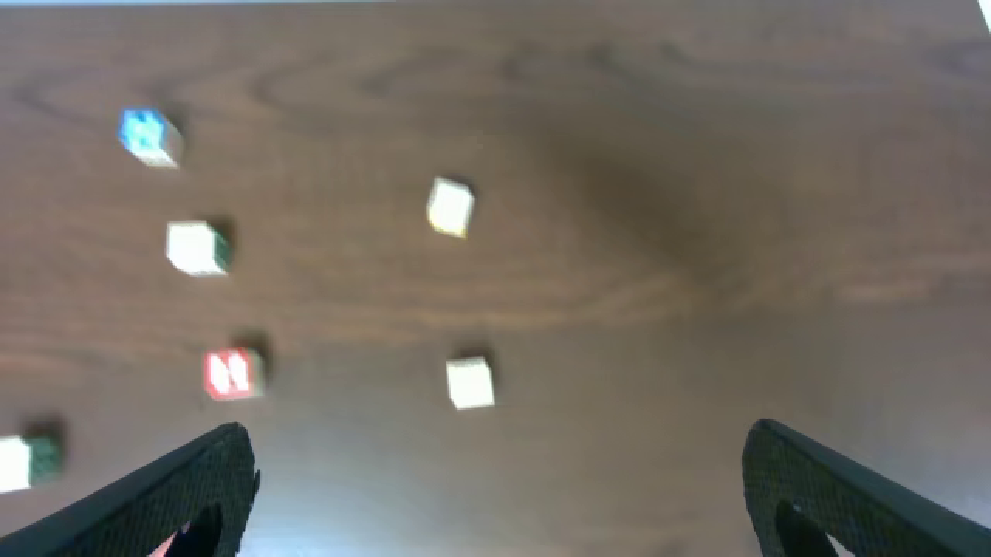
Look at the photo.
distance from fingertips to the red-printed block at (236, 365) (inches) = 13.6
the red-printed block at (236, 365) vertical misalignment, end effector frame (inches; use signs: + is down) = 5.8
